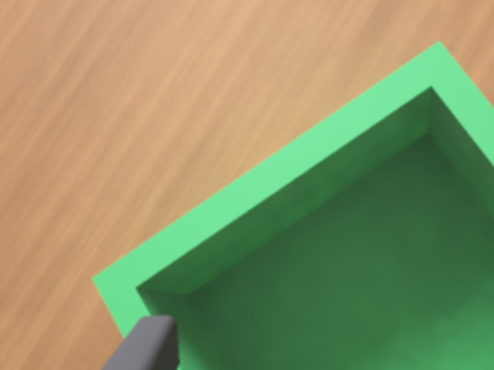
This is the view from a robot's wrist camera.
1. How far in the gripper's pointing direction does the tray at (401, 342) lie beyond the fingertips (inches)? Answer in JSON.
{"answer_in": 1.5}
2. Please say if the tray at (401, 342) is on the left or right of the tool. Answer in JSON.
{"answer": "right"}
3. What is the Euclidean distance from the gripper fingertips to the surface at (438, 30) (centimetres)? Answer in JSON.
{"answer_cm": 10.4}
